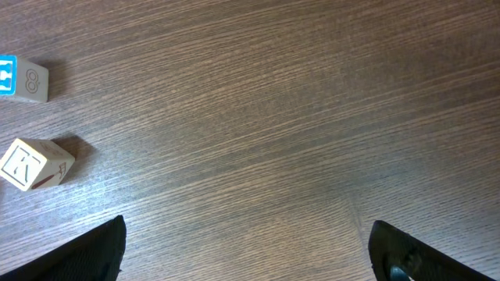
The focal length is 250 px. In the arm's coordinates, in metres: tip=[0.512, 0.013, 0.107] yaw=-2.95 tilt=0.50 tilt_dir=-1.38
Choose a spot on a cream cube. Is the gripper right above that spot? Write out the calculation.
Cream cube: at (37, 162)
Where the gripper would land: (247, 192)
Gap right in the image ≈ -0.155 m
Gap up in the image ≈ 0.023 m
Image right, in the arm's axes = (cos(yaw), sin(yaw)) = (cos(-2.95), sin(-2.95)) = (-0.982, -0.190)
Image up, in the arm's axes = (-sin(yaw), cos(yaw)) = (0.190, -0.982)
Move = gap right × image right + gap up × image up = -0.155 × (-0.982, -0.190) + 0.023 × (0.190, -0.982) = (0.157, 0.007) m
New position = tip + move = (0.512, 0.013) + (0.157, 0.007) = (0.669, 0.020) m
Length of the move = √(0.157² + 0.007²) = 0.157 m
Lined up (within 0.02 m)? 0.157 ≥ 0.02, so no
